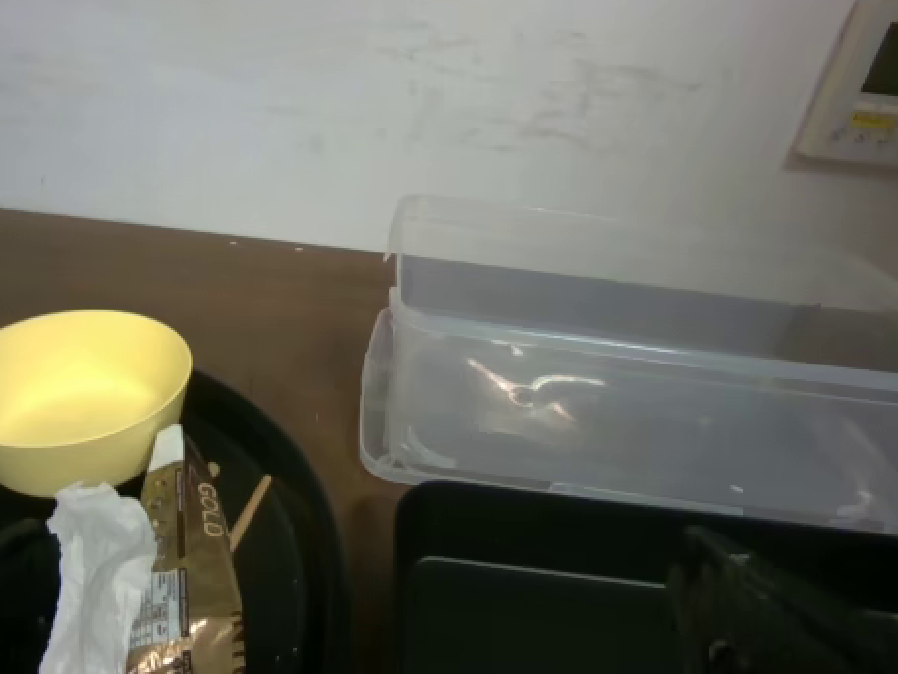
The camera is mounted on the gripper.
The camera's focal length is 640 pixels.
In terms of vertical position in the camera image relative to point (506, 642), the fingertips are further up.
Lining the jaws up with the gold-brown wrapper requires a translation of 6.0 centimeters left and 11.7 centimeters down.
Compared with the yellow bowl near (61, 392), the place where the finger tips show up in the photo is lower.
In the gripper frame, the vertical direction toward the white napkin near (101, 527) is down.
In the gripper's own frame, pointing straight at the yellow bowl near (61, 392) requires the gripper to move down.
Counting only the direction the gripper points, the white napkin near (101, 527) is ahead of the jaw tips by 9.9 centimeters.
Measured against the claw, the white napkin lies left.
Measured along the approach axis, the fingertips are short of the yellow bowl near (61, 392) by 24.7 centimeters.
